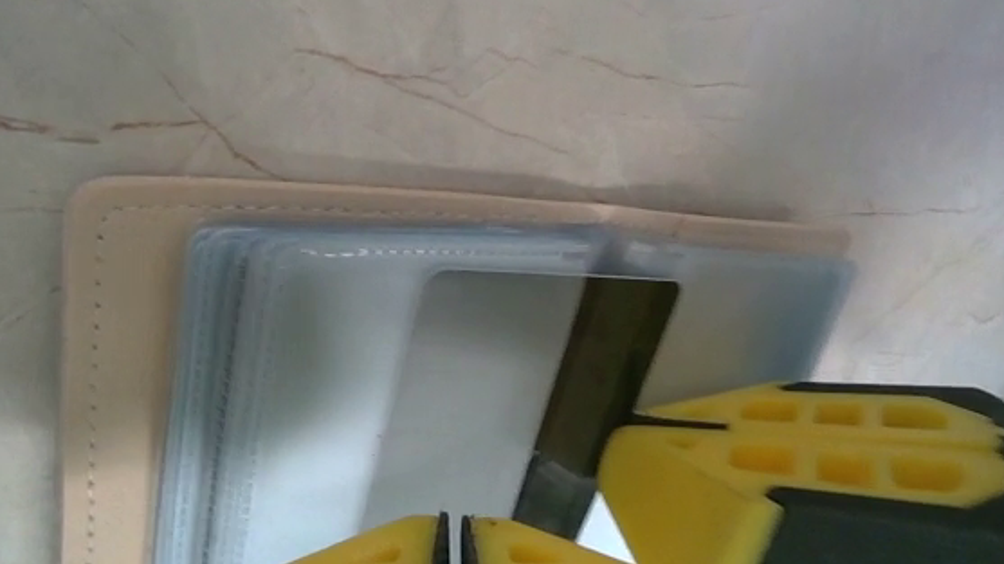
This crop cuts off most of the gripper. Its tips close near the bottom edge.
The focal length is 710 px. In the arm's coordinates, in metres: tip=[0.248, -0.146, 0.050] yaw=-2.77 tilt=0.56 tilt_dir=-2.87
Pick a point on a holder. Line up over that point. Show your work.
Holder: at (100, 391)
Spot straight below the gripper: (355, 424)
Offset right in the image ≈ -0.034 m
Offset up in the image ≈ 0.017 m
Image right, in the arm's axes = (cos(yaw), sin(yaw)) = (cos(-2.77), sin(-2.77)) = (-0.932, -0.363)
Image up, in the arm's axes = (-sin(yaw), cos(yaw)) = (0.363, -0.932)
Move = offset right × image right + offset up × image up = -0.034 × (-0.932, -0.363) + 0.017 × (0.363, -0.932) = (0.038, -0.004) m
Goal = tip + move = (0.248, -0.146) + (0.038, -0.004) = (0.286, -0.150) m
Distance to move = √(0.038² + (-0.004)²) = 0.038 m
Already lined up (within 0.02 m)? 0.038 ≥ 0.02, so no
